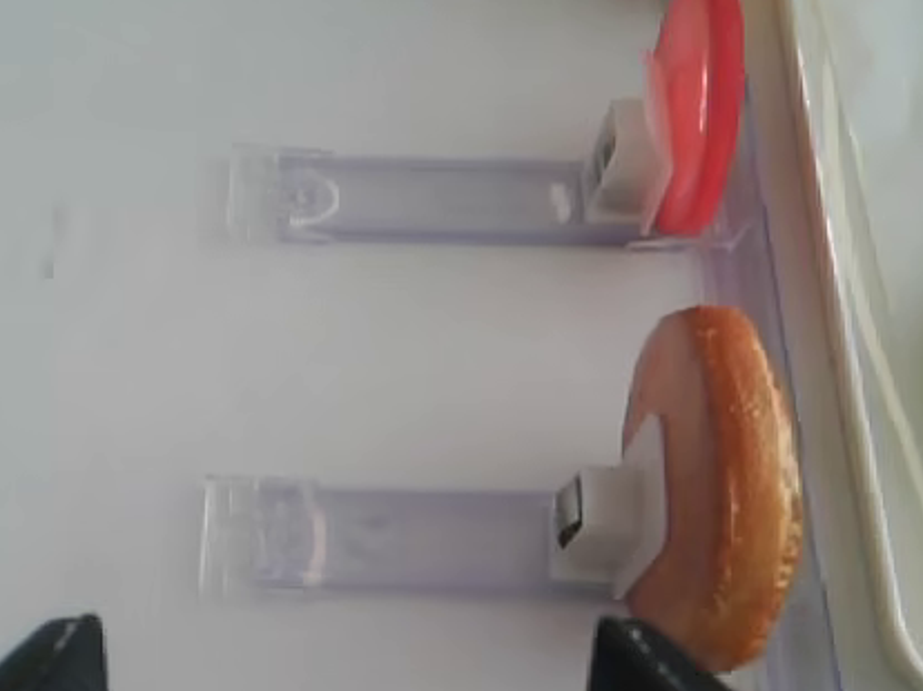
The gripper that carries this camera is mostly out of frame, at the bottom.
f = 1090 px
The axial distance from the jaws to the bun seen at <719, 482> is 0.124 meters.
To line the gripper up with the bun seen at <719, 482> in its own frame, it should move 0.087 meters right and 0.038 meters down.
